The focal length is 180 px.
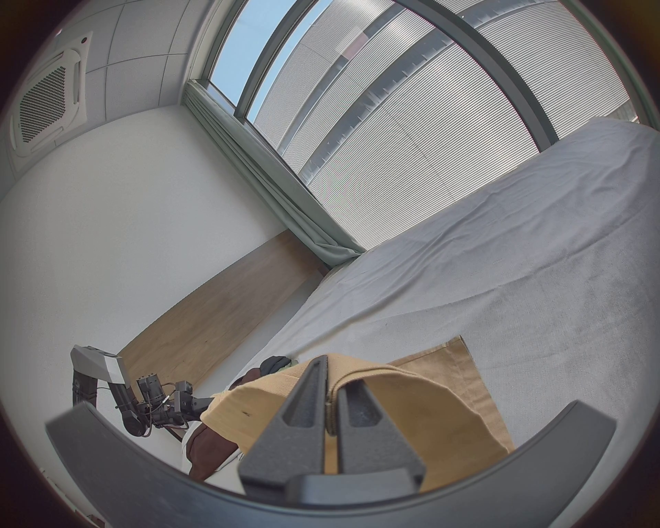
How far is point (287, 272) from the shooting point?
1.218m

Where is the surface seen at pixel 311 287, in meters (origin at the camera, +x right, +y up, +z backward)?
(-0.127, -0.165, -1.276)

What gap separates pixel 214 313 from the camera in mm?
854

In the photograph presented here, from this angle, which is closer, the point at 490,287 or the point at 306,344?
the point at 490,287

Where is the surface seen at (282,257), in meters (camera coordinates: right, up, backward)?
(-0.328, 0.054, -1.244)

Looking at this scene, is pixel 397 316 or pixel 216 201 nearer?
pixel 397 316

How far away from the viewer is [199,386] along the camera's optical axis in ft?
2.156

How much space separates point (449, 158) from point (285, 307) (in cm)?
127.6

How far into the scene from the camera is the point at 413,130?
2.434 feet

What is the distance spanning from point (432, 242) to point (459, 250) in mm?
167

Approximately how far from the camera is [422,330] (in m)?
0.299

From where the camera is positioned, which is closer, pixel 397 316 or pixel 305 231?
pixel 397 316

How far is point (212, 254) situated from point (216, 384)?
74.4 centimetres

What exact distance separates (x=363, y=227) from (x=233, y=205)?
3.138 feet

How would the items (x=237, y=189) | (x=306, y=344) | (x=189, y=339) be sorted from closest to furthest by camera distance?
(x=306, y=344)
(x=189, y=339)
(x=237, y=189)

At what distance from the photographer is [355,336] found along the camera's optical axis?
17.25 inches

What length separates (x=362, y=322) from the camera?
0.472 m

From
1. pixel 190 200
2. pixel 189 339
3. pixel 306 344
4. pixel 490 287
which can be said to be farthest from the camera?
pixel 190 200

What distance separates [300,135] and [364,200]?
645 mm

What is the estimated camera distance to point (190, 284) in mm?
855

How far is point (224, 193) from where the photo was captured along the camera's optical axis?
117.8cm

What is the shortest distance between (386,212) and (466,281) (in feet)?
2.740

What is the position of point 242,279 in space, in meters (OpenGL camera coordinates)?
(-0.524, -0.091, -1.022)
